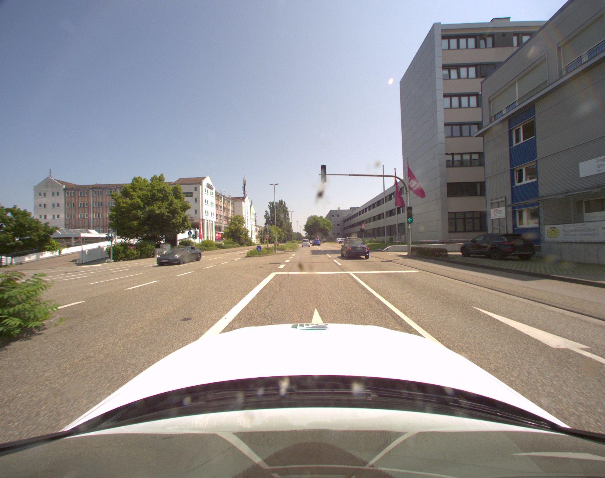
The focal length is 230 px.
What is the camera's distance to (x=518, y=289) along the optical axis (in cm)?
613

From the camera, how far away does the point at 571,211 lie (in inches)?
451

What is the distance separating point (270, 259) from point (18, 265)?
103ft

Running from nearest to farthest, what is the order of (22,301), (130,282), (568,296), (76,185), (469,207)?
(22,301) → (568,296) → (130,282) → (469,207) → (76,185)

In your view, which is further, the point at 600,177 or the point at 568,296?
the point at 600,177

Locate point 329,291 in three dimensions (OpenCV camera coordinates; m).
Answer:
(0.66, 1.53, 6.47)

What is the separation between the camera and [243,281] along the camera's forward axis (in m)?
8.29

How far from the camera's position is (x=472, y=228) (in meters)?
25.1

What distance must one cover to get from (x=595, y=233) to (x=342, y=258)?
13.1 meters

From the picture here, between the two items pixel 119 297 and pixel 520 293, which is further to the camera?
pixel 119 297

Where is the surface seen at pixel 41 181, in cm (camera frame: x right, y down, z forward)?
(-6898, -1430, 5894)

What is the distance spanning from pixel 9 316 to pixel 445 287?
9415mm

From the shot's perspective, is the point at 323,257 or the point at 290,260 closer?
the point at 290,260

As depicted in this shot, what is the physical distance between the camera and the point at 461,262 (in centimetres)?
1097

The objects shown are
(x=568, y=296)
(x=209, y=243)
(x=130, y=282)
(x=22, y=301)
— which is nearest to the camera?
(x=22, y=301)

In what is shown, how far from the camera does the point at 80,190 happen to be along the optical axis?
58.8 m

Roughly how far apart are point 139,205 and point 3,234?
1407 centimetres

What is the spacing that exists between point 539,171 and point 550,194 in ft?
5.32

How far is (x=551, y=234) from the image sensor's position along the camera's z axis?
494 inches

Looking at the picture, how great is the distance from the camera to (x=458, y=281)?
7.63 meters

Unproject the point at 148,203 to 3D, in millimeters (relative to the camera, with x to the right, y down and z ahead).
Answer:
(-18939, -4081, 27136)

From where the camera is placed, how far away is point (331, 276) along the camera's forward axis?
925 cm

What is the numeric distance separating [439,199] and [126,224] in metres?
35.6
